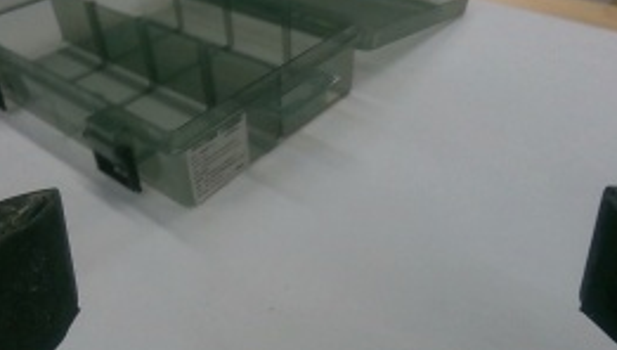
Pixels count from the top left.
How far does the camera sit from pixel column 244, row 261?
20cm.
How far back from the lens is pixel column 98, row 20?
31cm.
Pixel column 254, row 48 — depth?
33cm.
